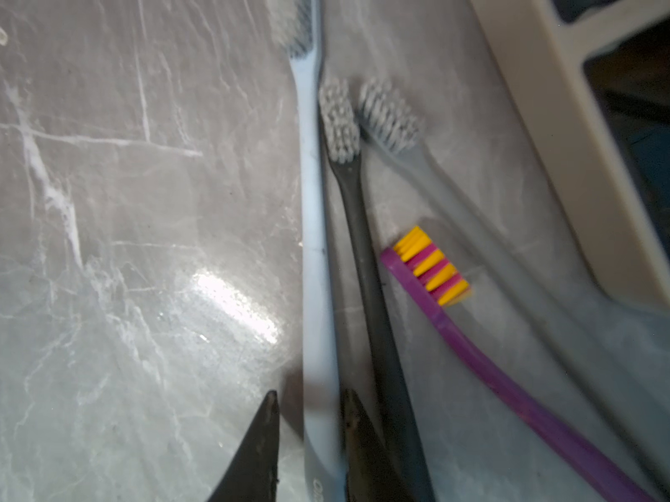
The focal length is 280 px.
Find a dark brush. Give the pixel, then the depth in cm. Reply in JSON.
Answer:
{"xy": [375, 313], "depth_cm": 9.0}

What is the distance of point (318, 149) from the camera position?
89 millimetres

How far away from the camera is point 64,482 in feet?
0.357

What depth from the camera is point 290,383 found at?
0.326 feet

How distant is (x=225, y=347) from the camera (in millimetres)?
99

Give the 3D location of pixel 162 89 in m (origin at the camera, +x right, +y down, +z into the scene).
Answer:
(-0.060, -0.052, 0.092)

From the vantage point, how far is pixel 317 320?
0.090 meters

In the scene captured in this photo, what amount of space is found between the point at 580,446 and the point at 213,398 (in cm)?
11.9

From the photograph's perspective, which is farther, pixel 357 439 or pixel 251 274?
pixel 251 274

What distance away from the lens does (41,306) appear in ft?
0.335

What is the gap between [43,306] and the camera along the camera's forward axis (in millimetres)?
102

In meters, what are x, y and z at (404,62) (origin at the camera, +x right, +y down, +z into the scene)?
(0.021, -0.054, 0.087)

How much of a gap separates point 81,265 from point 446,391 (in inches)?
5.44

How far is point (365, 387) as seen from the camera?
0.097m

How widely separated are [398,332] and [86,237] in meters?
0.119

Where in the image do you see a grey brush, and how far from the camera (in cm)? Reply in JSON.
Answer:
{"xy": [389, 118], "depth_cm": 8.1}

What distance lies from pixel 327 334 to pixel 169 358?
0.062 m

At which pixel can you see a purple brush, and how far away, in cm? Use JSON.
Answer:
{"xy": [432, 265], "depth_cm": 8.2}

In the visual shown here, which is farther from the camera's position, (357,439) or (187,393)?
(187,393)

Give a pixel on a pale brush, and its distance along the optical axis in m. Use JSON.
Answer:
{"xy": [313, 261], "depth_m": 0.090}
